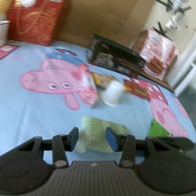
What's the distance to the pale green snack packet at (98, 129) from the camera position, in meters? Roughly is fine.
Approximately 0.15 meters.

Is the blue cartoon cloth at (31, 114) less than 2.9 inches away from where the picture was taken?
Nope.

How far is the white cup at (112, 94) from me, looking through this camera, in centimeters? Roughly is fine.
Approximately 23 centimeters.

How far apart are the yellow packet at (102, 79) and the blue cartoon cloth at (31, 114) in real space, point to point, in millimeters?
Approximately 174 millimeters.

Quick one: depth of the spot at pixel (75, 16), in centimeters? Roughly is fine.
Approximately 37 centimeters.

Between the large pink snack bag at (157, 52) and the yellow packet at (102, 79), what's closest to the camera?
The yellow packet.

